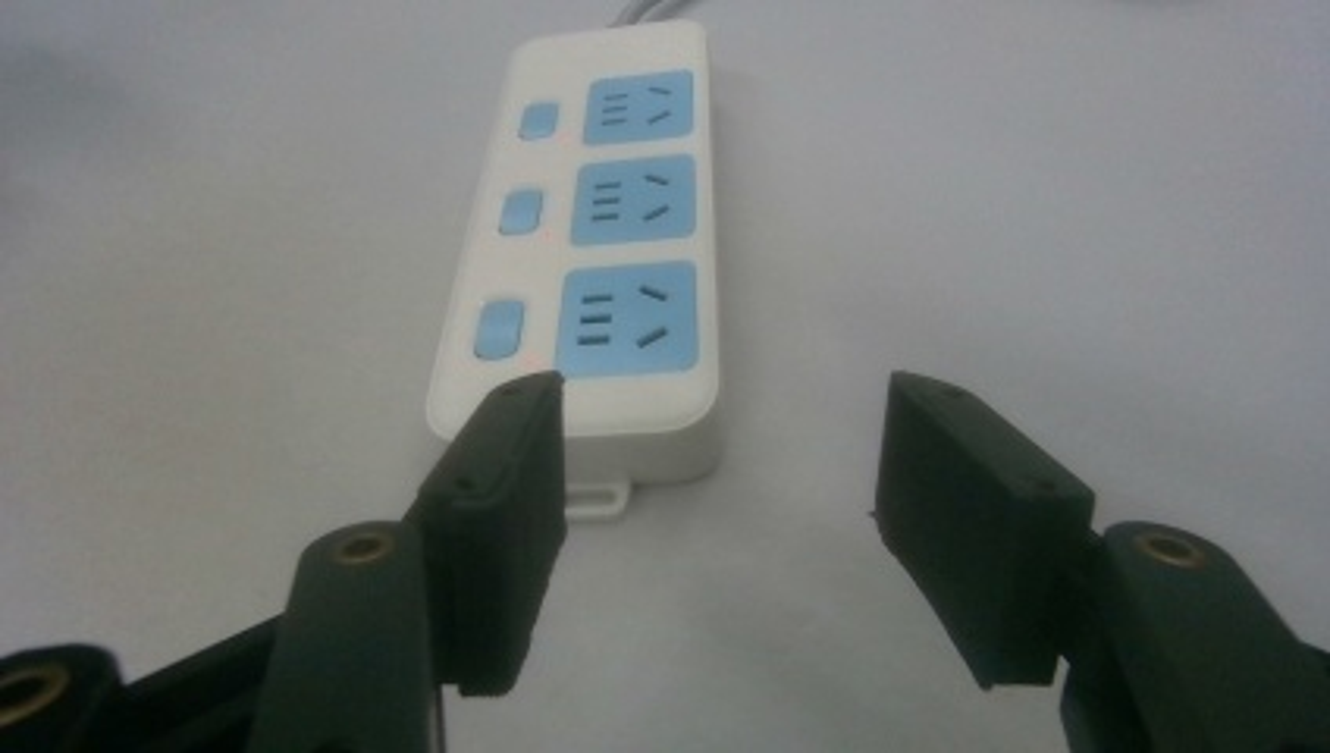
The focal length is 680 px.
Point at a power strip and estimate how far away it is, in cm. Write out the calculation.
Position in the image: (585, 287)
Edges: (459, 269), (713, 269)
Apparent size = 713 - 459 = 254 px
Physical size ≈ 7.0 cm
Depth = focal length × physical size / apparent size = 680 × 7.0 / 254 = 18.7 cm
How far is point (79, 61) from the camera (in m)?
0.338
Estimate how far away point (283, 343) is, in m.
0.219
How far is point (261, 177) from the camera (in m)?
0.269
